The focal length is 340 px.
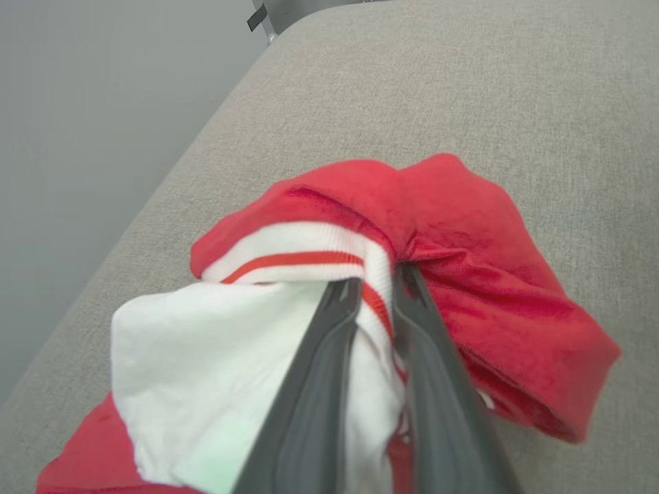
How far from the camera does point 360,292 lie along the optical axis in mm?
80

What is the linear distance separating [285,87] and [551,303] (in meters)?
0.327

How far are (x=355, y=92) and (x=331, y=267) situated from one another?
258 mm

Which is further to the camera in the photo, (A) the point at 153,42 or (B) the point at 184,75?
(B) the point at 184,75

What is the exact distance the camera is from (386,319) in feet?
0.252

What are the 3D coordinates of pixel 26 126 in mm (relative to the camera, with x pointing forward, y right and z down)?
(385, -338, -135)

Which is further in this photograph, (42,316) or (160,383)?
(42,316)

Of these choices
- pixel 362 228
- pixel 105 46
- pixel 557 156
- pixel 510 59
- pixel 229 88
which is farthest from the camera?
pixel 229 88

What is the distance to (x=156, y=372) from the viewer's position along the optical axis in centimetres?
12.9

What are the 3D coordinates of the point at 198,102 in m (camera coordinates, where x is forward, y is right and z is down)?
(0.573, -0.219, -0.244)

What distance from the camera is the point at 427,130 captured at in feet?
0.812

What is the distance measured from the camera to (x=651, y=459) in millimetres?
124

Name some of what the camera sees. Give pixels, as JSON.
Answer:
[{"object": "garment", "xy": [493, 308]}]

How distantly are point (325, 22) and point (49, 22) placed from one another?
1.017 feet

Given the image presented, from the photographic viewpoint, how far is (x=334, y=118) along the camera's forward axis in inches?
11.30

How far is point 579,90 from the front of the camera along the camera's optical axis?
233 millimetres

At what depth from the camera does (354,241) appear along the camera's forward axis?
0.291 ft

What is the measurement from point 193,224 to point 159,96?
355mm
